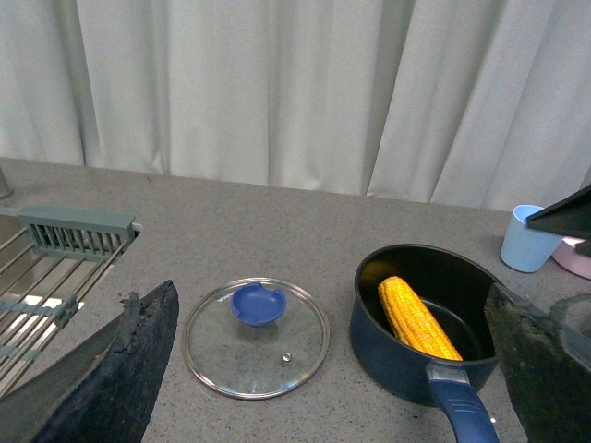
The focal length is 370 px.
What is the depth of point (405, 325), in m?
0.386
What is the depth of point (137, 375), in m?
0.077
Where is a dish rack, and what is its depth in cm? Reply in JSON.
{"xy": [65, 248], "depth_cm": 64.7}
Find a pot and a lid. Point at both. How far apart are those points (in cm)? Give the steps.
Pot: pixel (452, 285), depth ≈ 45.3 cm
Lid: pixel (257, 362), depth ≈ 39.8 cm
Gap in the image plane ≈ 24.7 cm
Depth gap = 45.3 - 39.8 = 5.5 cm
Straight-line distance = sqrt(gap in the image plane^2 + depth gap^2) = sqrt(24.7^2 + 5.5^2) = 25.3 cm
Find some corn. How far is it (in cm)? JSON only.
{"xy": [413, 323], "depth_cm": 38.2}
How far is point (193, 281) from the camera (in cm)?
50.1
